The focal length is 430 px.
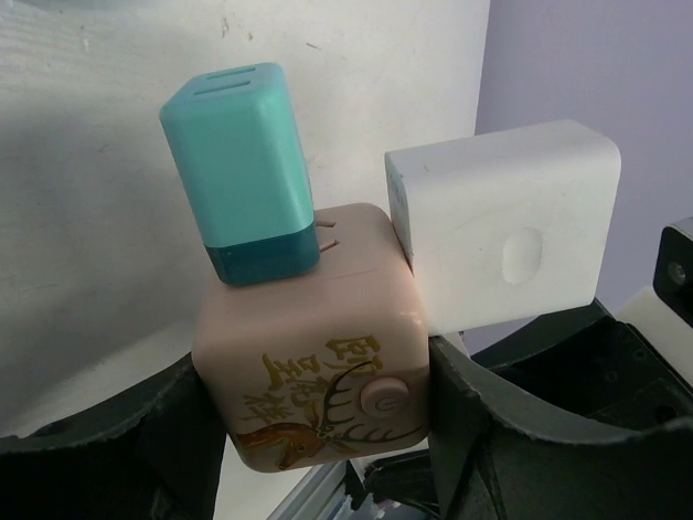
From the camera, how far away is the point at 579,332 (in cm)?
18.9

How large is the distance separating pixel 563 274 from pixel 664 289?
0.10 m

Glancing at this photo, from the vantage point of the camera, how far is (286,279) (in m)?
0.11

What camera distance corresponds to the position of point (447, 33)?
39.8 centimetres

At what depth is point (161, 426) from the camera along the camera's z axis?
0.08m

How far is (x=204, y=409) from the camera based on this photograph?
4.24 inches

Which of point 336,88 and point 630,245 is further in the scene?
point 630,245

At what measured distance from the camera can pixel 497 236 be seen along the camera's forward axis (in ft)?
0.37

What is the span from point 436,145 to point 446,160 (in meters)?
0.01

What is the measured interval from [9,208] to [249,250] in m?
0.07

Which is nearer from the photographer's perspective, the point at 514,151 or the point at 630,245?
the point at 514,151

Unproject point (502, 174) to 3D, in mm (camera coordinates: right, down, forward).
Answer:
(39, -21, 106)

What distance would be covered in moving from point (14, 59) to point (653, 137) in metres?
0.64

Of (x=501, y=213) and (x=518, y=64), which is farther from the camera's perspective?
(x=518, y=64)

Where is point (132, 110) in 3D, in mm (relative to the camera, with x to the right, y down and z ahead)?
(-70, -49, 141)

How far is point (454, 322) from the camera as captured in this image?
123 millimetres

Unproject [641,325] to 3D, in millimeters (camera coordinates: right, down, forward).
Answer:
(133, 29, 190)

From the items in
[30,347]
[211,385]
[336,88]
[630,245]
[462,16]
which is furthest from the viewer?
[630,245]

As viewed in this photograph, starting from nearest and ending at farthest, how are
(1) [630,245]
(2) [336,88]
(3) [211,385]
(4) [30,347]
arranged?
1. (3) [211,385]
2. (4) [30,347]
3. (2) [336,88]
4. (1) [630,245]

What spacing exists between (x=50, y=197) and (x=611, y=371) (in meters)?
0.22

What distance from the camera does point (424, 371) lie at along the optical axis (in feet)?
0.35

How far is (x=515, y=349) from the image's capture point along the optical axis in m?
0.20

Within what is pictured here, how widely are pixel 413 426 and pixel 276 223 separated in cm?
6.6
